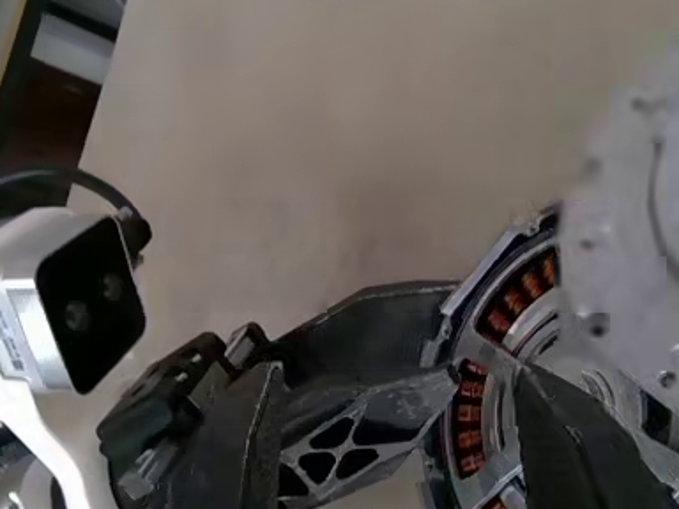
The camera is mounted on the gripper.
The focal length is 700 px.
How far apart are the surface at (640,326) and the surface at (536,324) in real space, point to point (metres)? They're about 0.05m apart.
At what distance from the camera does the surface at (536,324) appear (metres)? Its depth is about 0.17m.
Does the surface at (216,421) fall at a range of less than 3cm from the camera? no
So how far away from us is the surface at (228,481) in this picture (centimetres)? Maybe 7cm.
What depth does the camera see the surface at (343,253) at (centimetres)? I'd estimate 30cm.
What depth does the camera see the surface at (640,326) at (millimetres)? Approximately 122mm.
